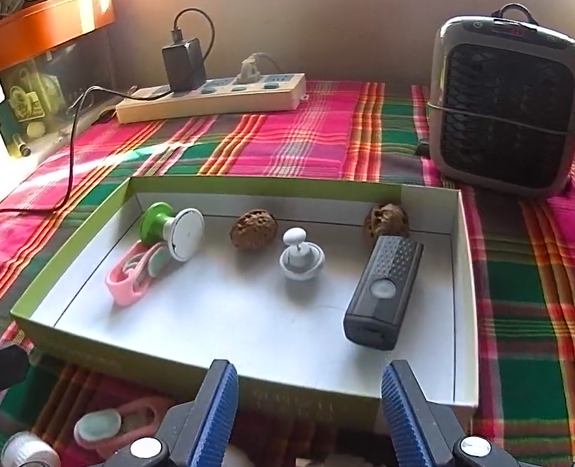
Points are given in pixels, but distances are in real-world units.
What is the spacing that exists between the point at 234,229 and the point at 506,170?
0.20 meters

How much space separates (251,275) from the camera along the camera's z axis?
9.58 inches

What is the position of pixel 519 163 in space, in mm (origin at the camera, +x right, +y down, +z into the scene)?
(169, -55, 257)

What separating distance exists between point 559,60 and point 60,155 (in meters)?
0.55

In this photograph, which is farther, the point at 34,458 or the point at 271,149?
the point at 271,149

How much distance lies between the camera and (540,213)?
264 mm

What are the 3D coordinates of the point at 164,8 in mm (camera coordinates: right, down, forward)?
(-211, -388, 586)

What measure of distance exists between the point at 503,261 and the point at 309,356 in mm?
141

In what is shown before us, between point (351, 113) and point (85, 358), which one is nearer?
point (85, 358)

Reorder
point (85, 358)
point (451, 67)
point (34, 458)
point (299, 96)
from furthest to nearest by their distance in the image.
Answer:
point (299, 96) > point (451, 67) > point (85, 358) > point (34, 458)

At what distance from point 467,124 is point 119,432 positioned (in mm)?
289

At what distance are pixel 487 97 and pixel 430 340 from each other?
0.18 meters

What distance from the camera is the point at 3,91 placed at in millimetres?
552

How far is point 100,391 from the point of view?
0.619 ft

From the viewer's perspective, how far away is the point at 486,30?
0.745 ft

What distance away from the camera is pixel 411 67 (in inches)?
21.07

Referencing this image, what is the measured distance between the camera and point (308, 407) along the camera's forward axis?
0.15 m

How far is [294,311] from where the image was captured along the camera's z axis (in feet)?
0.72

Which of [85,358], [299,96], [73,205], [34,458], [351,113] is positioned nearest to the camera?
[34,458]

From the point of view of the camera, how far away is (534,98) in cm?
22.8

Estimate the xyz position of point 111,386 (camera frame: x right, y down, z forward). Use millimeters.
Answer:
(-96, 80, 190)

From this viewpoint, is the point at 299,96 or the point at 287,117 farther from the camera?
the point at 299,96

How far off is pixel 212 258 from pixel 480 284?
0.17 meters
